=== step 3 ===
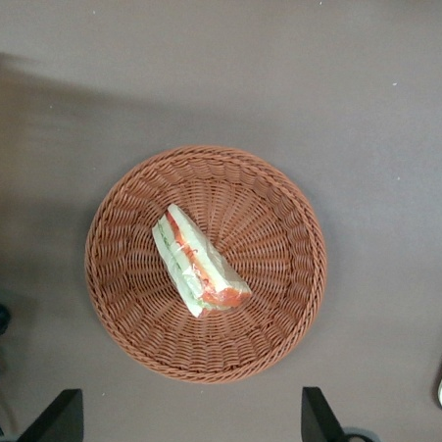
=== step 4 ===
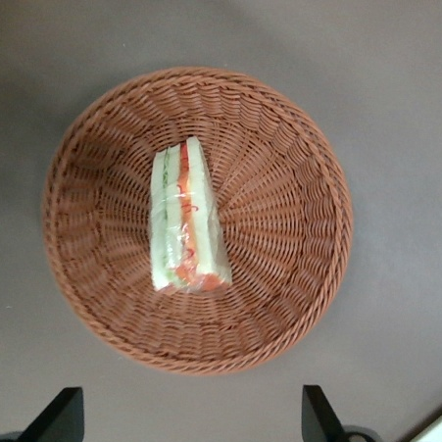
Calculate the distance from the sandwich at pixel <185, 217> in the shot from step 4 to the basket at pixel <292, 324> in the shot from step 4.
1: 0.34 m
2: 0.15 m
2
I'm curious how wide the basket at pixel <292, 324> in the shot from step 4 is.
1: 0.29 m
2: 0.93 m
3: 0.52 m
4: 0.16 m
1
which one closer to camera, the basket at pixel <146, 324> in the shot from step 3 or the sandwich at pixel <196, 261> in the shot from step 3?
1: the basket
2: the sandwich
2
